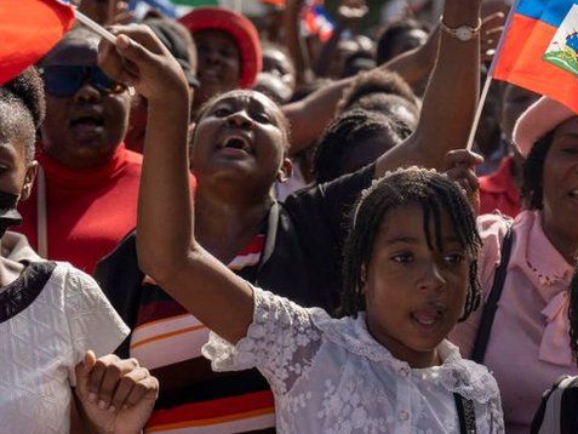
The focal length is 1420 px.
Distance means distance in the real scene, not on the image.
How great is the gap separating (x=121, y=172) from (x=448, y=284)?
145 cm

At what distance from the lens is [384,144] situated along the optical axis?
4361 millimetres

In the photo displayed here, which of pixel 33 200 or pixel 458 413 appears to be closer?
pixel 458 413

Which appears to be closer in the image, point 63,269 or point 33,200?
point 63,269

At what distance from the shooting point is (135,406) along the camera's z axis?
2883 millimetres

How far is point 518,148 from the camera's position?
404 cm

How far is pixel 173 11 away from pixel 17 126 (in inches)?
354

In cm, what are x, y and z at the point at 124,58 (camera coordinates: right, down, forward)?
(-33, -32, 289)

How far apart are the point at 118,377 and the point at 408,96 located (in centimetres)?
264

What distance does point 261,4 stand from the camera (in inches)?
682

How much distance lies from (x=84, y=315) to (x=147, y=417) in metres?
0.28

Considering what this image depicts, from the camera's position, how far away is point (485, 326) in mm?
3493

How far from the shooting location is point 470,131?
3.71 meters

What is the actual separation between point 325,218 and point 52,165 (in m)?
1.00

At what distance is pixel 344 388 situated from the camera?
3.05 meters

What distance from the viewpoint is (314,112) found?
5.53 metres

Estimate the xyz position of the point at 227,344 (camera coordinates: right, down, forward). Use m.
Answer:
(-0.13, 0.27, 3.06)

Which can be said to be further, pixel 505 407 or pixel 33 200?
pixel 33 200

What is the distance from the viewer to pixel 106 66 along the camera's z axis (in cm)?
287

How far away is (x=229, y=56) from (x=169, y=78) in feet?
11.8

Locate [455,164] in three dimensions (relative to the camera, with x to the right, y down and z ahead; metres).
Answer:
(0.41, -0.13, 3.46)
